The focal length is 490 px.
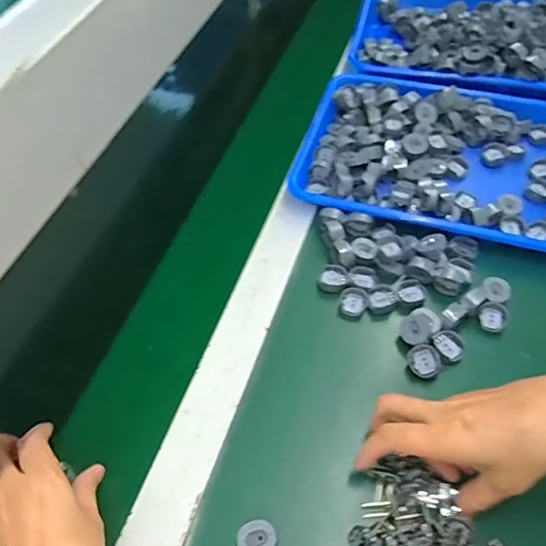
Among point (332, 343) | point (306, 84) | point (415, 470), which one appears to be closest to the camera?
point (415, 470)

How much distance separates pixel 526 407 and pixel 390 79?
0.491m

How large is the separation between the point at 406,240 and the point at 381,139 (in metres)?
0.152

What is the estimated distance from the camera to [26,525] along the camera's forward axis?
0.996 feet

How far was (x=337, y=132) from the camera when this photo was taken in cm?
62.0

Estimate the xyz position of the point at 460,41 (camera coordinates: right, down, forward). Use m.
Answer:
(0.245, -0.302, 0.661)

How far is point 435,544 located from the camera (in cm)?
33.7

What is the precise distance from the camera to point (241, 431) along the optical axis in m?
0.419

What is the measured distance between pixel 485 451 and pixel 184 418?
0.242m

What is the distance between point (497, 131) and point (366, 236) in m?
0.220

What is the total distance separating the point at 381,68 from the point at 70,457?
1.982 feet

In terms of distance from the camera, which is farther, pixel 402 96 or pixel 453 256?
pixel 402 96

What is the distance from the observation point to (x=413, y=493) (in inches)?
14.79

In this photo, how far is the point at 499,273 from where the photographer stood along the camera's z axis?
20.42 inches

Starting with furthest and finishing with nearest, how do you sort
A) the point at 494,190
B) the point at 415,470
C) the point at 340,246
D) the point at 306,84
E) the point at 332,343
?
1. the point at 306,84
2. the point at 494,190
3. the point at 340,246
4. the point at 332,343
5. the point at 415,470

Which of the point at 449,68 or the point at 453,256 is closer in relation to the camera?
the point at 453,256

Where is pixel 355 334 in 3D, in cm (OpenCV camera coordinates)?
(8.0, 6.0, 47.5)

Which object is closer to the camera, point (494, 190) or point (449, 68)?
point (494, 190)

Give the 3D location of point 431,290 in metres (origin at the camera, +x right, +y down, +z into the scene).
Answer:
(0.158, 0.017, 0.492)

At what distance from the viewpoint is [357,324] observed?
480 millimetres

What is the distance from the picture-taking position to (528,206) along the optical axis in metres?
0.554

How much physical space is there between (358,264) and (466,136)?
9.29 inches

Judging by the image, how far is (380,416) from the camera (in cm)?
38.0
